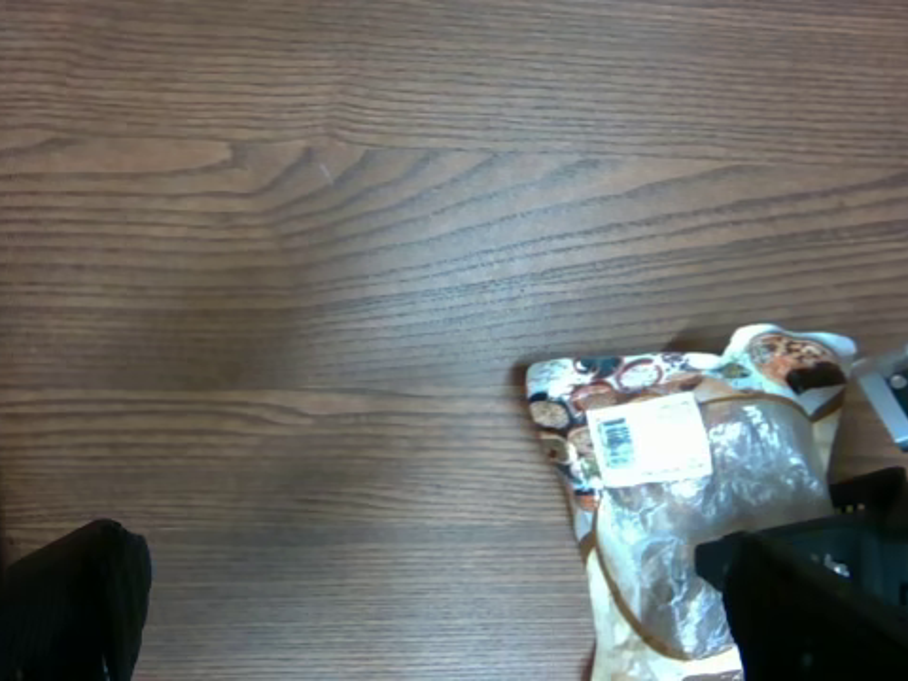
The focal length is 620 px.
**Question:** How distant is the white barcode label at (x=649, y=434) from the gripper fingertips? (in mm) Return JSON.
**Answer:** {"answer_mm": 225}

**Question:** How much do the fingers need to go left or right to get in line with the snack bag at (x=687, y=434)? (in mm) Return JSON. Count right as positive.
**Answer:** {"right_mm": 121}

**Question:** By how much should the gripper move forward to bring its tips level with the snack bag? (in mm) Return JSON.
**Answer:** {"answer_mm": 173}

